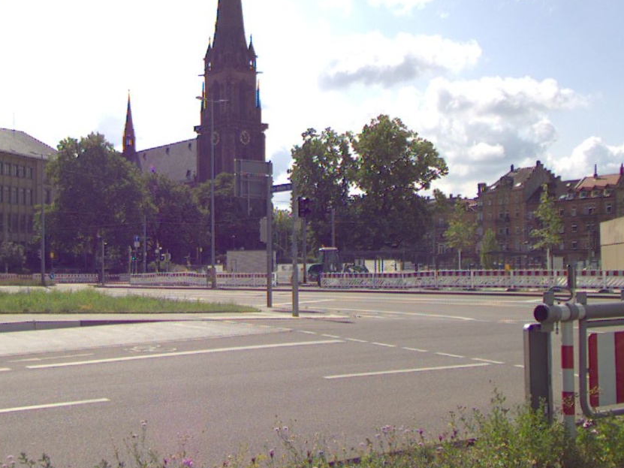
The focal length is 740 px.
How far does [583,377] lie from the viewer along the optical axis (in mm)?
5494

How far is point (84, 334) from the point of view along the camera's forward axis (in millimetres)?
12883

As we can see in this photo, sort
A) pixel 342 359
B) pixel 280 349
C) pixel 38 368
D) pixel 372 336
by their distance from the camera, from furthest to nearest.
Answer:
pixel 372 336
pixel 280 349
pixel 342 359
pixel 38 368

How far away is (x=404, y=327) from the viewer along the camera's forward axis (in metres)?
14.9

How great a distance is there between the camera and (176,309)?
1829 centimetres

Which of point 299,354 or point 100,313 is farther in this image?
point 100,313

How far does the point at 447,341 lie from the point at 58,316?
7.69 m

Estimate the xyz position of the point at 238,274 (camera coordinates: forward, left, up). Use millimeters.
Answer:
(55730, 5642, -2930)

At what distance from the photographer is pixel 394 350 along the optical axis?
1140 centimetres

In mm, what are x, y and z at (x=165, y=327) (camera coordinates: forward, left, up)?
(14106, 2842, -1756)

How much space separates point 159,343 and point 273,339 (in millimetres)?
1924

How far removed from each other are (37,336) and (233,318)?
15.5ft

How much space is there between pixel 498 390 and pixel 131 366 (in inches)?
166

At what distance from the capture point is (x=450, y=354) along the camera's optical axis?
1115 centimetres

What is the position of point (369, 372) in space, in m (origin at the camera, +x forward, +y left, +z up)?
(9.13, -0.65, -1.60)

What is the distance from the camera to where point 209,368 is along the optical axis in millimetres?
8987

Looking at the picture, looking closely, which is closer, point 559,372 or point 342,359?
point 559,372

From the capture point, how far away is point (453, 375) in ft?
30.3

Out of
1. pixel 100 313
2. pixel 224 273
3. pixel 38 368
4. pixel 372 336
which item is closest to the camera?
pixel 38 368

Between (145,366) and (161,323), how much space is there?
560 cm

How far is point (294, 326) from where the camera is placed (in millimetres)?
14501

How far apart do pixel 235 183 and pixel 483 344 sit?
51.7 ft

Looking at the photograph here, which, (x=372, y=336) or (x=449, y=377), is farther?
(x=372, y=336)
